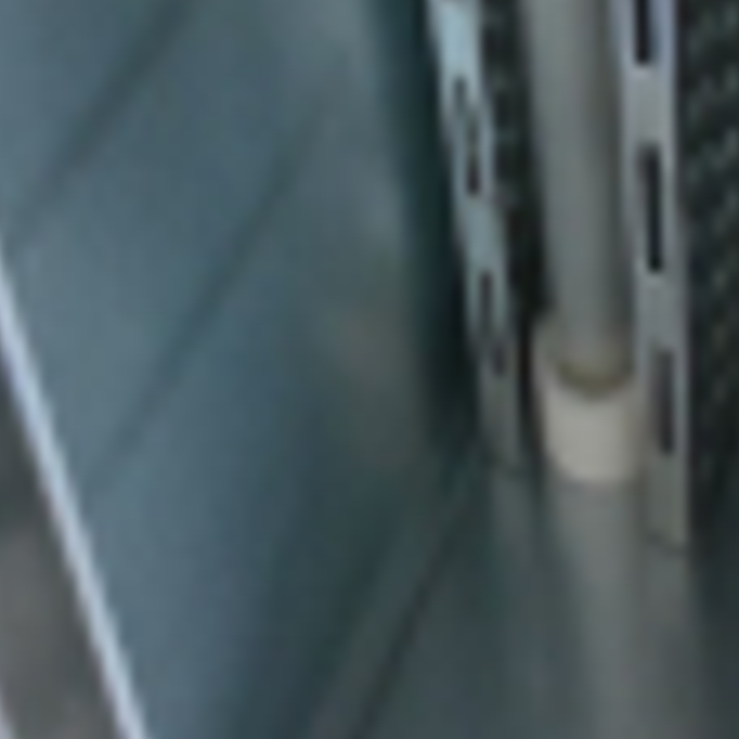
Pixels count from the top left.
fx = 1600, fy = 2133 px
For this image, determine the depth of point (252, 641). (in centimeters)
18.2

How far back from the lens is point (239, 395), in centimeters?
17.0

Could you tell me how far apart point (460, 356) and point (369, 226) really are, in centimeters?
3.3

